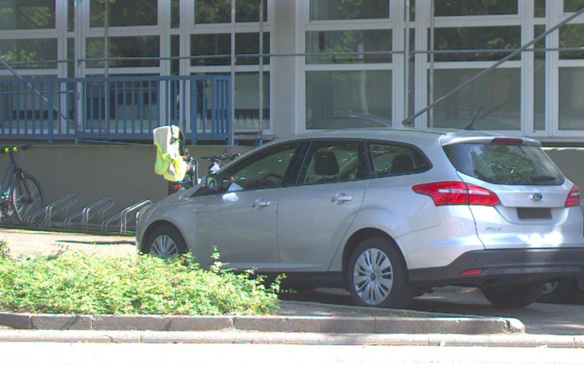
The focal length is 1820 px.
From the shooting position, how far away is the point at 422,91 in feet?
74.8

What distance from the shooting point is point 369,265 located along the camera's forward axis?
14.4m

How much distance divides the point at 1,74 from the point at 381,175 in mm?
14046

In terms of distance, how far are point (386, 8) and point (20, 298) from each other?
45.8 feet

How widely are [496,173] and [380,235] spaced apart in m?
1.13

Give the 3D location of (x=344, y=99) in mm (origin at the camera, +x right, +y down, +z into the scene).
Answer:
(731, -1145, 25280)

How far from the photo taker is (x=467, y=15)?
29.0 meters

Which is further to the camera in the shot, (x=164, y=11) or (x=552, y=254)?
(x=164, y=11)

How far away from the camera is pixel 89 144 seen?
2662 cm

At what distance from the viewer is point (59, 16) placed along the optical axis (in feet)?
94.6

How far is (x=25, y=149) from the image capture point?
23587mm

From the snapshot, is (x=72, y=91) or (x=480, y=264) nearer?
(x=480, y=264)

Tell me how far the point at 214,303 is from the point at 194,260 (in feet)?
2.52

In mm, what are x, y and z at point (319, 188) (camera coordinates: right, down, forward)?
(227, 44, 14882)

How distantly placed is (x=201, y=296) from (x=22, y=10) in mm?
15386

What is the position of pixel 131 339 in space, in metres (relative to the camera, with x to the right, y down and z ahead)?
(-1.13, 1.09, 12.83)

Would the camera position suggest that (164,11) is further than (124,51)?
Yes

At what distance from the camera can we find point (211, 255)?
51.9ft

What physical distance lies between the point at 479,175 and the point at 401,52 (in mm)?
9072

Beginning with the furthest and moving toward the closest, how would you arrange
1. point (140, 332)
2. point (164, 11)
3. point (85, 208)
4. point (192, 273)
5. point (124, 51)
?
point (164, 11) → point (124, 51) → point (85, 208) → point (192, 273) → point (140, 332)

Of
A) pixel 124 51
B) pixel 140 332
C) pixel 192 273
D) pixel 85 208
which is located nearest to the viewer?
pixel 140 332

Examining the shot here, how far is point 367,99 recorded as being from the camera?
972 inches

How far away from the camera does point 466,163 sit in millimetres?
14117
